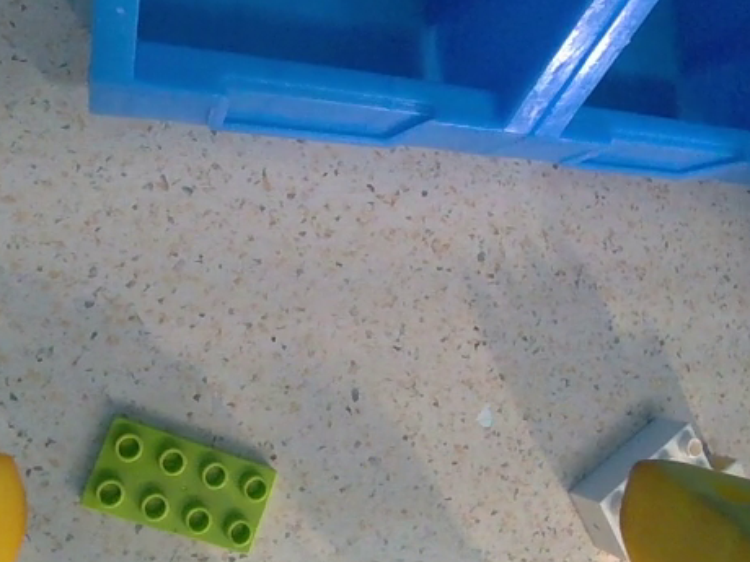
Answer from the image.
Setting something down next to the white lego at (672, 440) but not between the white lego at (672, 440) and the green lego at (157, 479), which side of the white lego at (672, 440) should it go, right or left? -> right
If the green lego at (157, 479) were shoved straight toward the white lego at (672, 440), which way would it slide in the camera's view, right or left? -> right
